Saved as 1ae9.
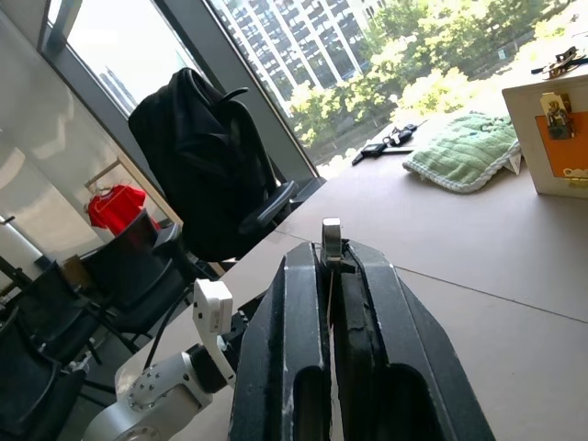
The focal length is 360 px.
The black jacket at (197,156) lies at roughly 91.5cm from the camera.
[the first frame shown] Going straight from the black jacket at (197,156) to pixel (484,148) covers 65.9cm.
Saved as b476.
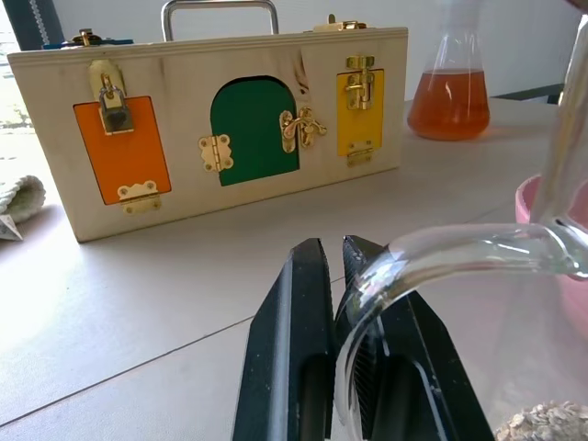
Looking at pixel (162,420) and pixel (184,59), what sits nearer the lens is pixel (162,420).
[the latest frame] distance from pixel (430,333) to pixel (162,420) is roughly 12.5cm
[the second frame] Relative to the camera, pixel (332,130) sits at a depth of 31.7cm.
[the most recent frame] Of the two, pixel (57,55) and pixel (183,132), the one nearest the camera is pixel (57,55).
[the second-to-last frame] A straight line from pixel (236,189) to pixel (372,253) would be 87.0cm long.
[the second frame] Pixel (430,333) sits 6.4cm from the camera.
